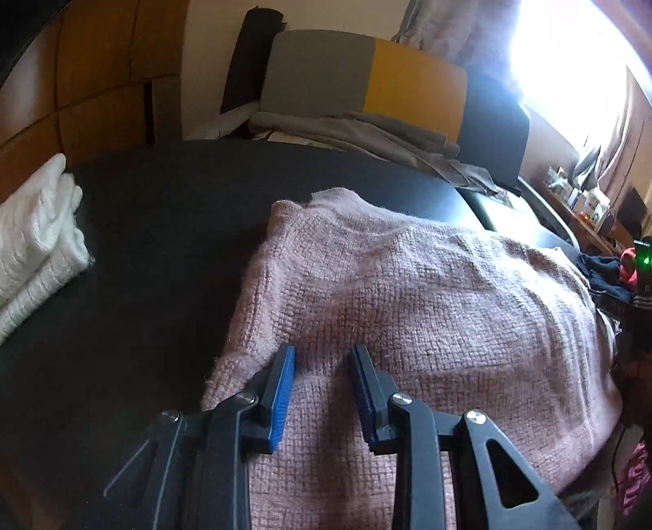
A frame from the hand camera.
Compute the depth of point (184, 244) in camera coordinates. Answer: About 18.7 cm.
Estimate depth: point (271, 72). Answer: About 66.8 cm.
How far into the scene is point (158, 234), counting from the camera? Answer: About 19.0 cm.
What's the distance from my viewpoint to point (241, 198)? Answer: About 24.3 cm.
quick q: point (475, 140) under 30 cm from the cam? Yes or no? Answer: No.
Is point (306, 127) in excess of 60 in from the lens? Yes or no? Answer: No.
